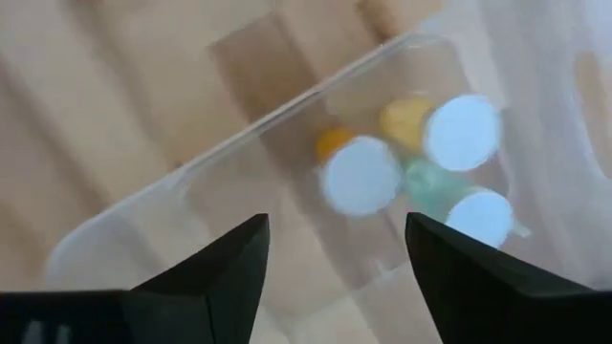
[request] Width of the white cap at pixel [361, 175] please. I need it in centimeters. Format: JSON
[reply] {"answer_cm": 2.8}
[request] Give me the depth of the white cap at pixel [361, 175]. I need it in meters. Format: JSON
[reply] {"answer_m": 0.108}
